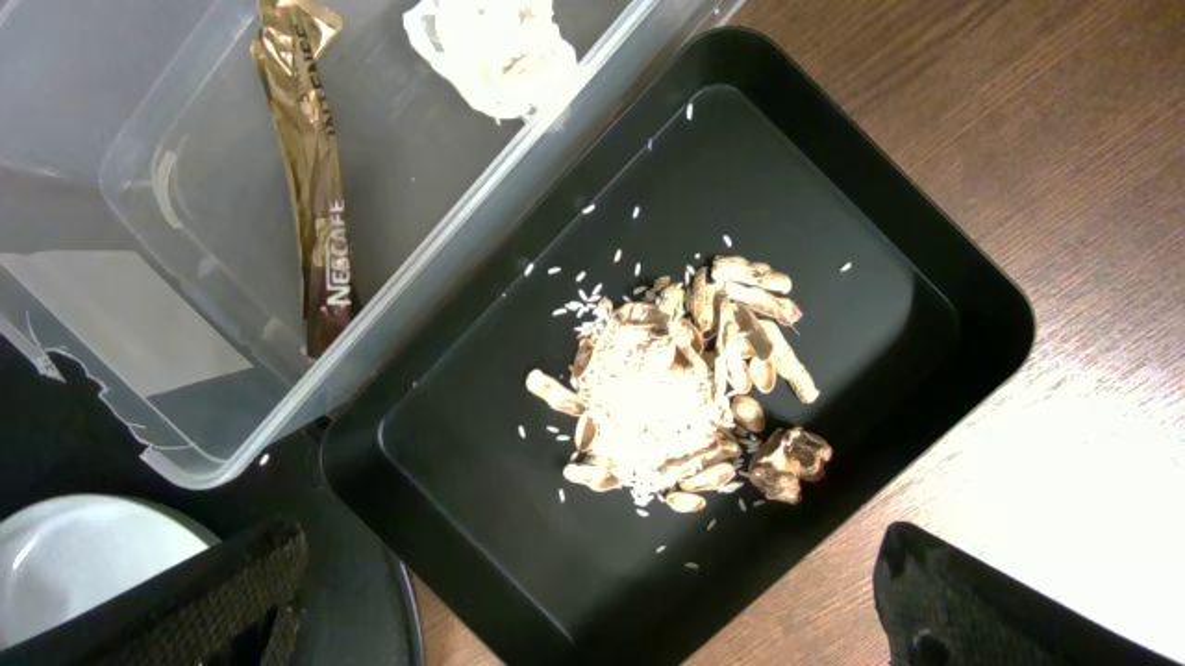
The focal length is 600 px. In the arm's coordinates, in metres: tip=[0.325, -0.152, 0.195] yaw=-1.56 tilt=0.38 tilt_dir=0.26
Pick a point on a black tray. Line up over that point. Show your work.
Black tray: at (763, 172)
Spot straight below the gripper: (630, 381)
Gap right in the image ≈ 0.061 m
Gap up in the image ≈ 0.097 m
Image right, in the arm's axes = (cos(yaw), sin(yaw)) = (cos(-1.56), sin(-1.56)) = (0.011, -1.000)
Image up, in the arm's axes = (-sin(yaw), cos(yaw)) = (1.000, 0.011)
Move = gap right × image right + gap up × image up = 0.061 × (0.011, -1.000) + 0.097 × (1.000, 0.011) = (0.098, -0.060) m
Goal = tip + move = (0.325, -0.152) + (0.098, -0.060) = (0.423, -0.212) m
Distance to move = √(0.098² + (-0.060)²) = 0.115 m
Lined up to begin with (within 0.02 m)? 0.115 ≥ 0.02, so no
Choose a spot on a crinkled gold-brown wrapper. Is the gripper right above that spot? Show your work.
Crinkled gold-brown wrapper: at (289, 82)
Spot straight below the gripper: (630, 381)
Gap right in the image ≈ -0.157 m
Gap up in the image ≈ 0.138 m
Image right, in the arm's axes = (cos(yaw), sin(yaw)) = (cos(-1.56), sin(-1.56)) = (0.011, -1.000)
Image up, in the arm's axes = (-sin(yaw), cos(yaw)) = (1.000, 0.011)
Move = gap right × image right + gap up × image up = -0.157 × (0.011, -1.000) + 0.138 × (1.000, 0.011) = (0.136, 0.159) m
Goal = tip + move = (0.325, -0.152) + (0.136, 0.159) = (0.461, 0.007) m
Distance to move = √(0.136² + 0.159²) = 0.209 m
Lined up (within 0.02 m)? 0.209 ≥ 0.02, so no
